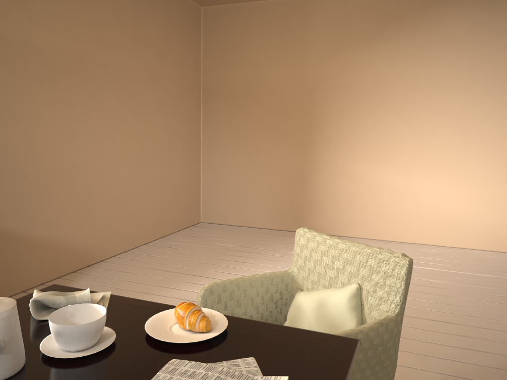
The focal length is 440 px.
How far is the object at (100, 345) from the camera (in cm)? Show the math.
Edge pixels: (40, 349), (115, 338)
True size ≈ 16.6 cm
Size in the image = sqrt((115 - 40)^2 + (349 - 338)^2) = 76 px
Depth = focal length * true size / size in the image = 440 * 16.6 / 76 = 96.1 cm
